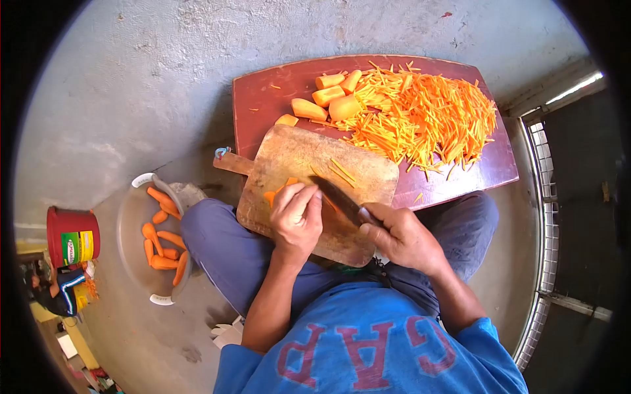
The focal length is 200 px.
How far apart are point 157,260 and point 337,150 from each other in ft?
2.19

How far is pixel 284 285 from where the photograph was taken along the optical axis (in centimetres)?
33.3

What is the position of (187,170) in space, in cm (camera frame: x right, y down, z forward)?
(-71.7, -19.1, 88.2)

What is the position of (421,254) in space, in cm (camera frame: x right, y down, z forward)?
(13.8, 6.8, 25.3)

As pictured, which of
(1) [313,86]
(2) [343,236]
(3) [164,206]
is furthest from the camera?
(3) [164,206]

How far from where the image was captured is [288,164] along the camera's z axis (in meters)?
0.40

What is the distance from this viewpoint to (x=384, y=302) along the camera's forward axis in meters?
0.32

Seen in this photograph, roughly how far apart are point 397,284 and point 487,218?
0.901ft

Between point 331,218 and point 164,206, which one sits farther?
point 164,206

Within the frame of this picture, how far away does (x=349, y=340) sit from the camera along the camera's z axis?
24.8 centimetres

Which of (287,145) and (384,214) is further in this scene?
(287,145)

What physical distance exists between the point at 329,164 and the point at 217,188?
0.61 meters

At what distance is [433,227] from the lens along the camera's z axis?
17.66 inches

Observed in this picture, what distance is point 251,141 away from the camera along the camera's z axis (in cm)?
42.8

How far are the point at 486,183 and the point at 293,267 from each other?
0.57 m

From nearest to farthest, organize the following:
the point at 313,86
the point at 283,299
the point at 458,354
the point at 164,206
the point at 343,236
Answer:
the point at 458,354
the point at 283,299
the point at 343,236
the point at 313,86
the point at 164,206

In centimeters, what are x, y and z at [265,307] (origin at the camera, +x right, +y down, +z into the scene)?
(-10.3, 18.2, 32.0)

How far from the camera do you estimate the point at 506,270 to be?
2.738 ft

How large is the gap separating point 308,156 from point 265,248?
0.21 m

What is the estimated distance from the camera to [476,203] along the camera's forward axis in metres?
0.38

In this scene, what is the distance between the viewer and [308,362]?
0.21 m

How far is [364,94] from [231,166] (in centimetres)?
34.1
